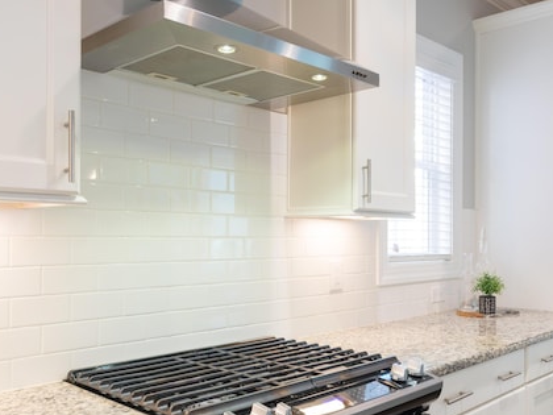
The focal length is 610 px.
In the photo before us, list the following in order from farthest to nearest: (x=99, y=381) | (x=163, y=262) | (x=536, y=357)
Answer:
(x=536, y=357), (x=163, y=262), (x=99, y=381)

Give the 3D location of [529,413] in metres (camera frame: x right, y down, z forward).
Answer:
(1.03, 0.84, 2.43)

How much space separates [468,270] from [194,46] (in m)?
2.25

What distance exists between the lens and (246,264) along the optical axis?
7.36ft

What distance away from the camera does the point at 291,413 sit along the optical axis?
1.41m

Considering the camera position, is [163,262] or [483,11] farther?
[483,11]

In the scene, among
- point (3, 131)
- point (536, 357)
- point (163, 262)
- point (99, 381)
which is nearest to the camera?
point (3, 131)

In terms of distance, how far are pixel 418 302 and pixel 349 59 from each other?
1.35 m

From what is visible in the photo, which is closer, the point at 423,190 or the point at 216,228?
the point at 216,228

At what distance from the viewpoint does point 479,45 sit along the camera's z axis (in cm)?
344

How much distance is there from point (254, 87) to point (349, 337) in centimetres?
106

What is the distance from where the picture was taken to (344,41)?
220cm

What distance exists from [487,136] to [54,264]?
8.22 ft

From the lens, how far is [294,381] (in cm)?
162

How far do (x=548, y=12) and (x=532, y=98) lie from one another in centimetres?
45

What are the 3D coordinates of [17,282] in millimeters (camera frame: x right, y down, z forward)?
(-689, 201, 1684)

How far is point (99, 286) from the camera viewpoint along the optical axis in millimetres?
1851

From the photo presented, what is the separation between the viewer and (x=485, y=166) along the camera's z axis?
3.39m

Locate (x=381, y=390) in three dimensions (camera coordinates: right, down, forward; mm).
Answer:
(284, 496, 1640)

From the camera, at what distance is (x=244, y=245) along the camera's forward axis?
2236mm

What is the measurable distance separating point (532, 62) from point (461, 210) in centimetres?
88

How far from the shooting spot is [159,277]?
1993mm
